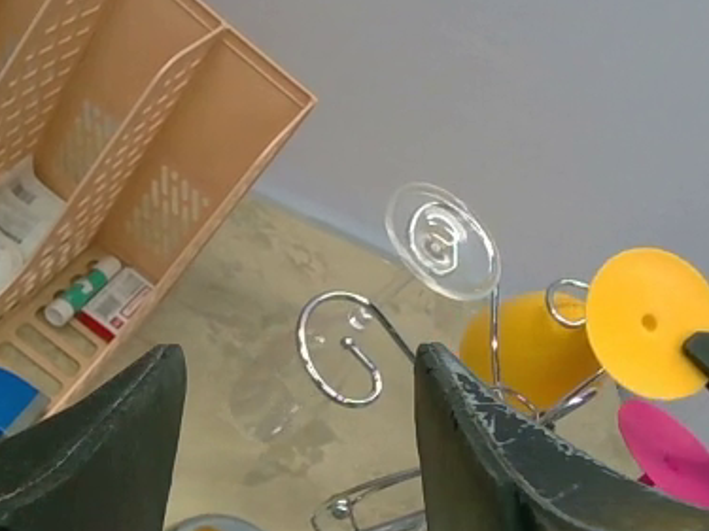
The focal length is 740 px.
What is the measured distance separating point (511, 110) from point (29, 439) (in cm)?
75.9

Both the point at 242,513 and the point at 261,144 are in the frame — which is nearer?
the point at 261,144

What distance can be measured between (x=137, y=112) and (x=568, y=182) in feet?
1.883

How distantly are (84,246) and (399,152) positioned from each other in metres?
0.368

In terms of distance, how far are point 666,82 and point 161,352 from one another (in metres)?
0.763

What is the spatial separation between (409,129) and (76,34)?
400 millimetres

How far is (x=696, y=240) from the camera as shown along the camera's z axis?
3.134 feet

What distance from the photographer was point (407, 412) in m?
0.790

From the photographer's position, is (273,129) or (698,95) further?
(698,95)

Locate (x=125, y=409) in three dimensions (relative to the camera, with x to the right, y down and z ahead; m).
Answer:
(-0.033, 0.021, 0.106)

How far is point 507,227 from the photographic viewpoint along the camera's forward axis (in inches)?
36.65

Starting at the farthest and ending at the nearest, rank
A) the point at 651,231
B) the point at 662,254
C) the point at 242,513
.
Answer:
the point at 651,231
the point at 242,513
the point at 662,254

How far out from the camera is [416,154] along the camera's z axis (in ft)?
2.758

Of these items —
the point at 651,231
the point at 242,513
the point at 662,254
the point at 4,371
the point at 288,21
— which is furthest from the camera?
the point at 651,231

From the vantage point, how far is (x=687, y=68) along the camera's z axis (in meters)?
0.761

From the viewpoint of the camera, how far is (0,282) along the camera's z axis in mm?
546

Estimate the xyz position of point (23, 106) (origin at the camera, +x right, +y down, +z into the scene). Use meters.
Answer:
(-0.240, -0.115, 0.522)

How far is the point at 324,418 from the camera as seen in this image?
719 millimetres

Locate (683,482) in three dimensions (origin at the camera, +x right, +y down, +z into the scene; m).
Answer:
(0.167, 0.110, 0.378)

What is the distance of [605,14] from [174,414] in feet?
2.289

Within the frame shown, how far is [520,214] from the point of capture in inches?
35.98

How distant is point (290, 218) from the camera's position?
0.862 metres

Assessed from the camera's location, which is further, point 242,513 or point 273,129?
point 242,513
